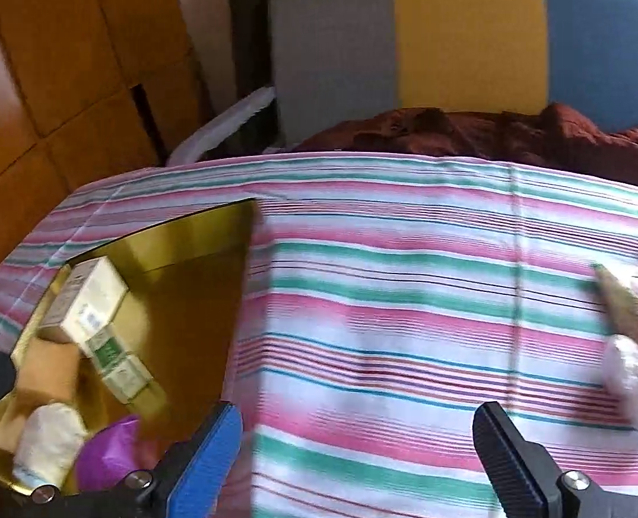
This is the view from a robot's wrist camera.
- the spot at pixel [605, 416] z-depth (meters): 0.160
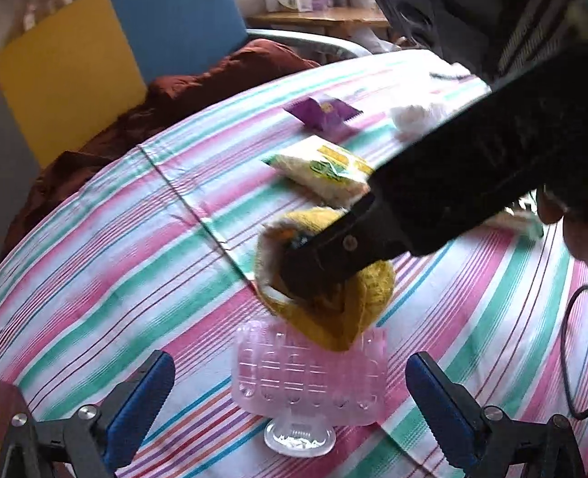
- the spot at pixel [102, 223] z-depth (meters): 0.219
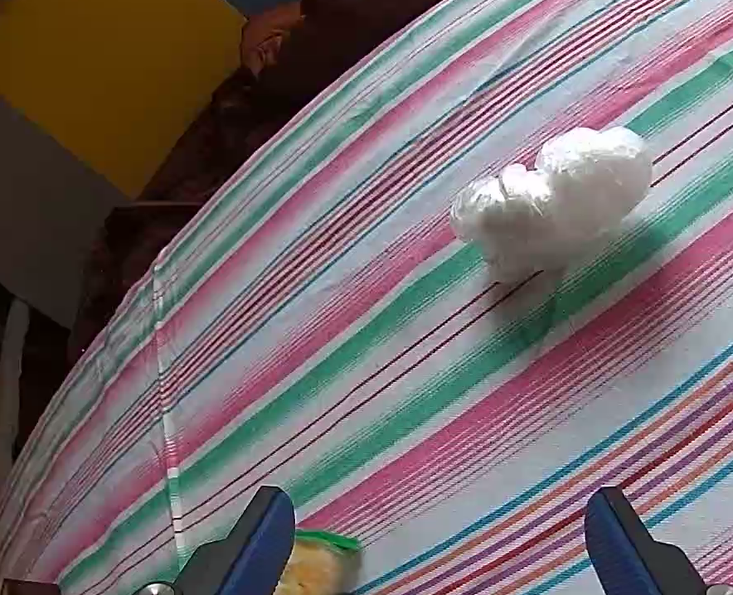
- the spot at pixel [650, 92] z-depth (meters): 0.187
